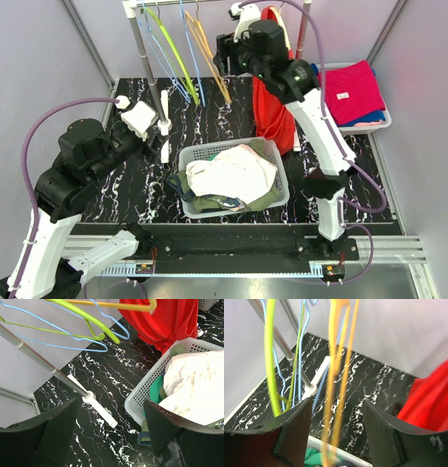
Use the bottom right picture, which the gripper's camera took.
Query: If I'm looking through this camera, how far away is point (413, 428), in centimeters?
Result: Roughly 6.9 cm.
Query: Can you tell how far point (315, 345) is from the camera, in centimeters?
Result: Roughly 76.8 cm.
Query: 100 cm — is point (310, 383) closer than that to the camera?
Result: Yes.
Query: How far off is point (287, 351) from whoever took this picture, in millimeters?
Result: Roughly 383 mm.
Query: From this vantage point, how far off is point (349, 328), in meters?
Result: Roughly 0.596 m.
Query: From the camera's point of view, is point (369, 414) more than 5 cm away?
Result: Yes.
